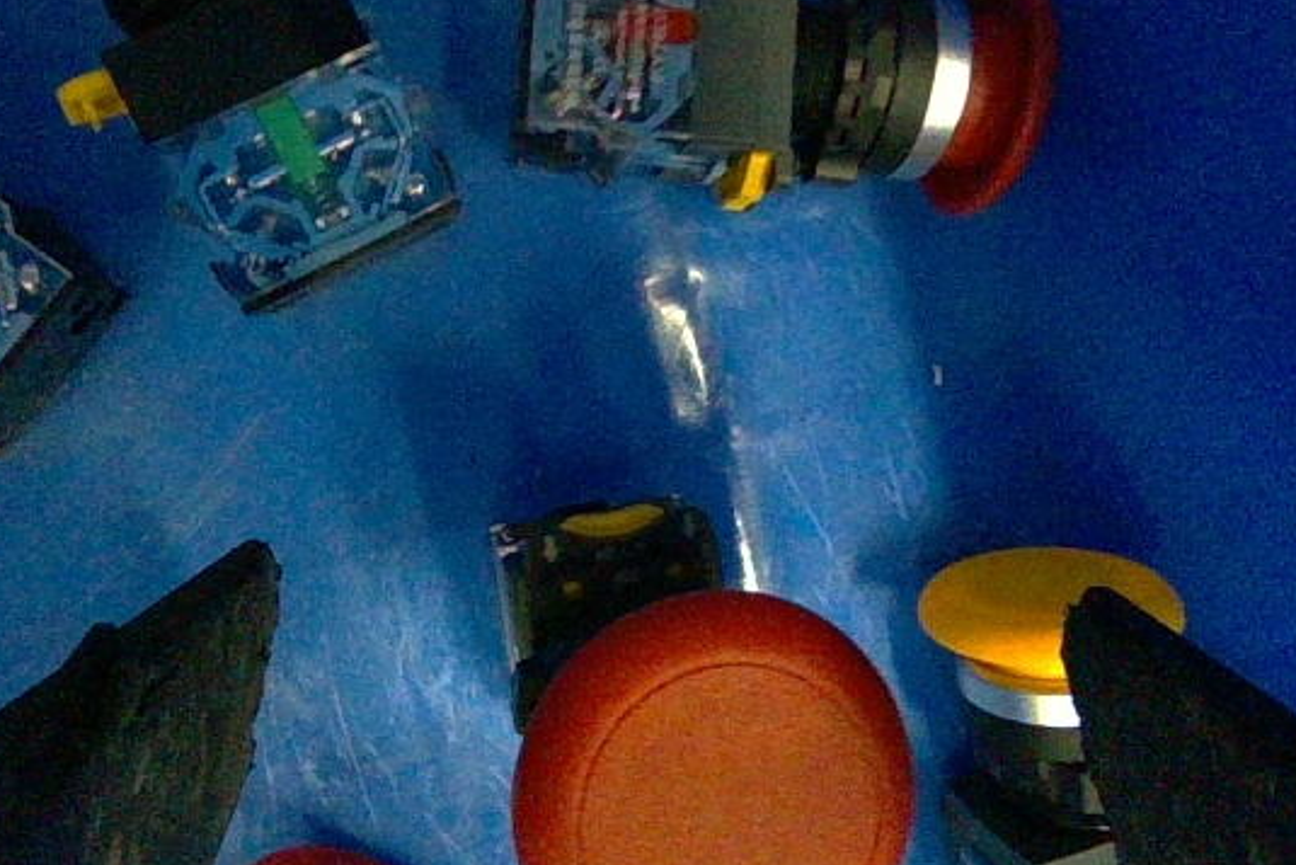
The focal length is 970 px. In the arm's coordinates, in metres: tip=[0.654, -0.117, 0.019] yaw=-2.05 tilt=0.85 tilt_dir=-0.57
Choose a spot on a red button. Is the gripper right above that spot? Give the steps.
Red button: at (710, 776)
Spot straight below the gripper: (666, 583)
Offset right in the picture ≈ 0.003 m
Offset up in the picture ≈ -0.018 m
Picture right, in the arm's axes = (cos(yaw), sin(yaw)) = (cos(-2.05), sin(-2.05)) = (-0.461, -0.887)
Picture up, in the arm's axes = (-sin(yaw), cos(yaw)) = (0.887, -0.461)
Move = offset right × picture right + offset up × picture up = 0.003 × (-0.461, -0.887) + (-0.018) × (0.887, -0.461) = (-0.017, 0.006) m
Goal = tip + move = (0.654, -0.117) + (-0.017, 0.006) = (0.637, -0.111) m
Distance to move = √((-0.017)² + 0.006²) = 0.018 m
Lined up (within 0.02 m)? 0.018 < 0.02, so yes
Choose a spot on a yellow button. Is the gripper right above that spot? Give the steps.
Yellow button: at (1045, 623)
Spot straight below the gripper: (666, 583)
Offset right in the picture ≈ 0.064 m
Offset up in the picture ≈ 0.000 m
Picture right, in the arm's axes = (cos(yaw), sin(yaw)) = (cos(-2.05), sin(-2.05)) = (-0.461, -0.887)
Picture up, in the arm's axes = (-sin(yaw), cos(yaw)) = (0.887, -0.461)
Move = offset right × picture right + offset up × picture up = 0.064 × (-0.461, -0.887) + 0.000 × (0.887, -0.461) = (-0.030, -0.057) m
Goal = tip + move = (0.654, -0.117) + (-0.030, -0.057) = (0.624, -0.174) m
Distance to move = √((-0.030)² + (-0.057)²) = 0.064 m
Lined up (within 0.02 m)? 0.064 ≥ 0.02, so no
